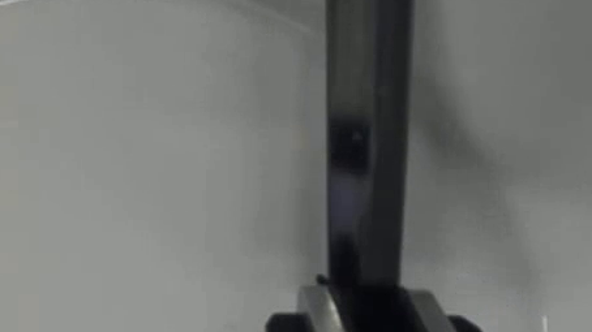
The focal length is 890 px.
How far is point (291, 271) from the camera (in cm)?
18.9
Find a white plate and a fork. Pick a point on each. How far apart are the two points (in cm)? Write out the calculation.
White plate: pixel (50, 231), depth: about 19.2 cm
Fork: pixel (370, 60), depth: about 16.8 cm
Gap across the image: about 7.2 cm
Depth gap = 19.2 - 16.8 = 2.4 cm
Distance = sqrt(gap across the image^2 + depth gap^2) = sqrt(7.2^2 + 2.4^2) = 7.6 cm
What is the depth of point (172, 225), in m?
0.190
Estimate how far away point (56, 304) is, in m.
0.195
